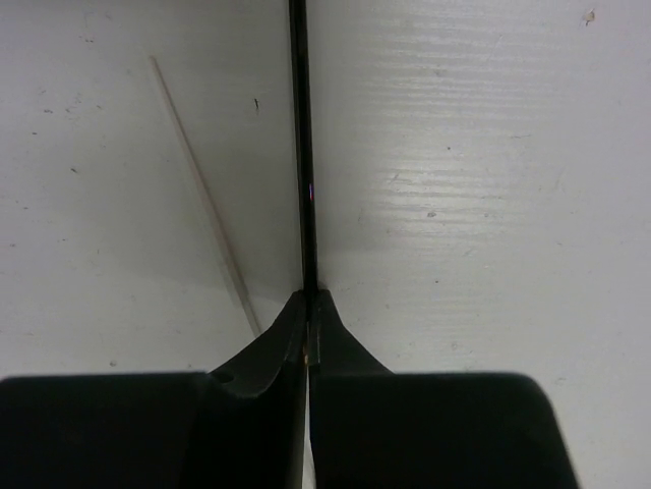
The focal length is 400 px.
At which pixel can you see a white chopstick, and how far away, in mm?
(198, 183), 124 mm

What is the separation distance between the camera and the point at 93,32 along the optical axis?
100mm

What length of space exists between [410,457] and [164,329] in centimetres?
15.0

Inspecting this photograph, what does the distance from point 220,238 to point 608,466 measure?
0.248 meters

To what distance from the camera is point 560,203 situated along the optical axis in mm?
129

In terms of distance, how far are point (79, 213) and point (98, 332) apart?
0.056 meters

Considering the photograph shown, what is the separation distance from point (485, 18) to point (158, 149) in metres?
0.095

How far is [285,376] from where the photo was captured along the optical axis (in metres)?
0.075

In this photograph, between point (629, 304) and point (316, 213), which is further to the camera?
point (629, 304)

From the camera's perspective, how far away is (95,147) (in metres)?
0.117

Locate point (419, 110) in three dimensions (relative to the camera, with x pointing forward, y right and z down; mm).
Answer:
(112, 26, -38)

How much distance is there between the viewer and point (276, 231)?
134 mm

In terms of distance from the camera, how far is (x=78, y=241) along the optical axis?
136 mm

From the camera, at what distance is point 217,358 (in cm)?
17.0

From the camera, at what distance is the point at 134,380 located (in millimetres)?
34

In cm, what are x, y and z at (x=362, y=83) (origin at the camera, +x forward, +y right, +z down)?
(10.7, 0.9, -4.4)

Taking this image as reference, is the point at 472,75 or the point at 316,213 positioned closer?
the point at 472,75

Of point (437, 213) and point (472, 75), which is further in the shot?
point (437, 213)
